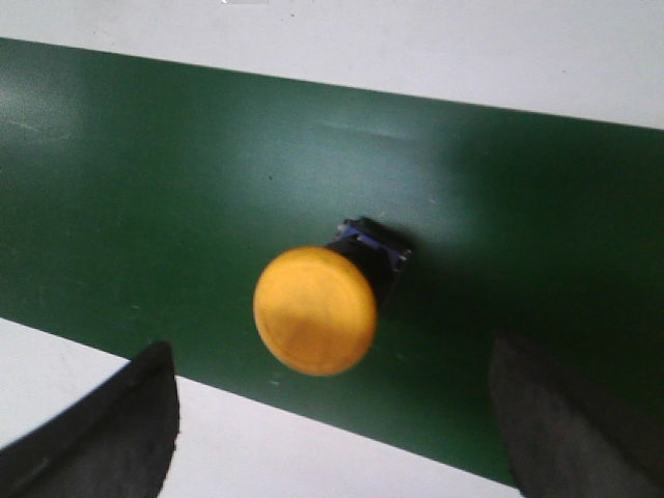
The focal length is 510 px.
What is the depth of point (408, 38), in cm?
27.3
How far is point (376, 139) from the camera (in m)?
0.212
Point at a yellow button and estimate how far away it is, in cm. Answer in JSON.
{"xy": [314, 301], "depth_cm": 14.4}
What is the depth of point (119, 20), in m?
0.325
